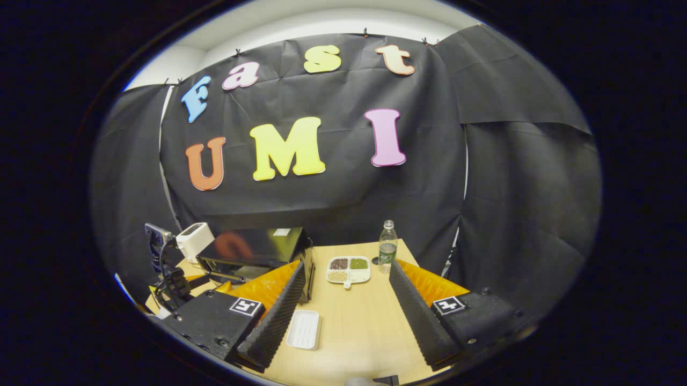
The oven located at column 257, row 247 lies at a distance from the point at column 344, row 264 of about 32.3 cm.
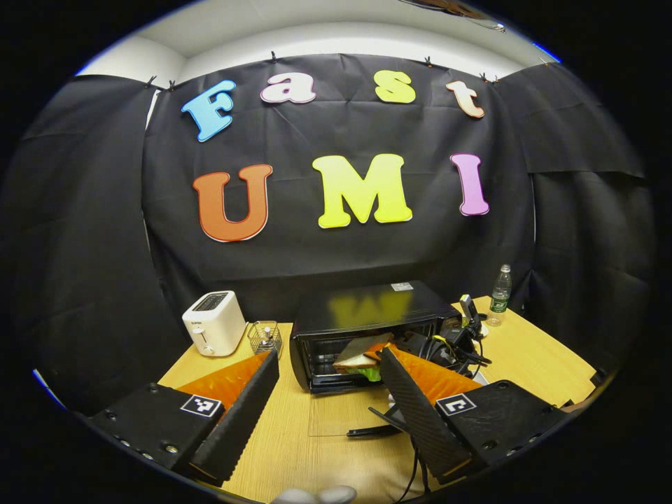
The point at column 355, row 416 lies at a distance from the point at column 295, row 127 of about 98.4 cm.
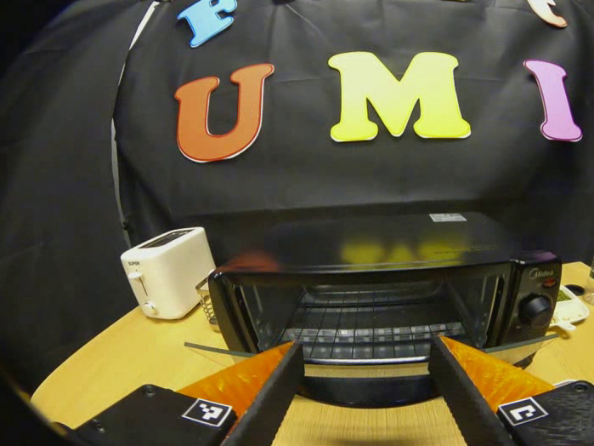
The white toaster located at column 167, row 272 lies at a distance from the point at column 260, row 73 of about 57.1 cm.
